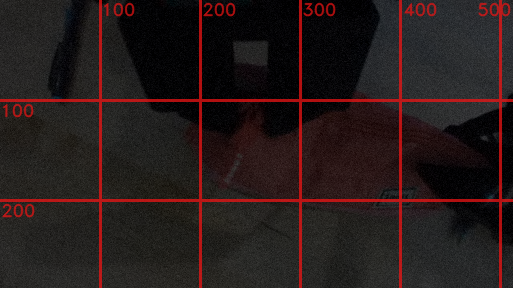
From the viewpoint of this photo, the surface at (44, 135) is 24.8 cm away.
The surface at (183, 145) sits 26.1 cm from the camera.
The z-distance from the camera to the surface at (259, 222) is 25.4 cm.
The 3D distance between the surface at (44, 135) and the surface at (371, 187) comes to 27.4 cm.
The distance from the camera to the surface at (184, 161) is 25.8 cm.
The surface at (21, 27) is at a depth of 26.8 cm.
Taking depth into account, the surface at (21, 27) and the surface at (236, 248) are 27.9 cm apart.
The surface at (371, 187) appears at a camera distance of 23.4 cm.
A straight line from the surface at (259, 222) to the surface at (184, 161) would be 8.5 cm long.
